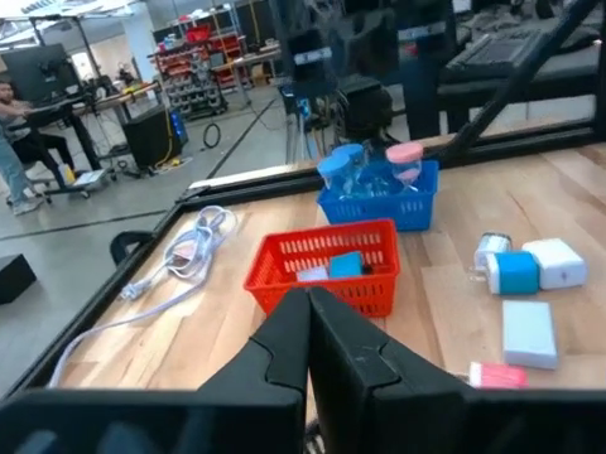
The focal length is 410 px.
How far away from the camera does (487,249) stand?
419 mm

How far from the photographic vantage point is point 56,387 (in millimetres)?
400

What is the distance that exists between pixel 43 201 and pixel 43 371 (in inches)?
174.97

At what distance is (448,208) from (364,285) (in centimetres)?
24.6

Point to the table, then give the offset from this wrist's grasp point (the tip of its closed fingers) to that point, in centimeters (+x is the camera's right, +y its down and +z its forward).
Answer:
(229, 280), offset (-9.8, 5.0, 41.5)

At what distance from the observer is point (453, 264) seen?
1.499 ft

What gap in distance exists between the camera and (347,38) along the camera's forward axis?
423 millimetres

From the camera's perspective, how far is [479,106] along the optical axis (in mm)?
901

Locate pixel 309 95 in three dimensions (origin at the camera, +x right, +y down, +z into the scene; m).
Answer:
(0.008, -0.170, 0.530)

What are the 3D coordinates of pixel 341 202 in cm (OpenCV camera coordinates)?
(4.9, -3.2, 53.6)

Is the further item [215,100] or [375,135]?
[215,100]

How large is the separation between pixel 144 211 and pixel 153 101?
2.067 m

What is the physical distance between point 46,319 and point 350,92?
2233mm

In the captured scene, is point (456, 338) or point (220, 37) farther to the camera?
point (220, 37)

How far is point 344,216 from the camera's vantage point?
546 mm

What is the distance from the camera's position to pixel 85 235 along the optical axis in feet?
10.209

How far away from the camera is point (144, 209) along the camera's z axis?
3.322 meters

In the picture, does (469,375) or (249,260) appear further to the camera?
(249,260)
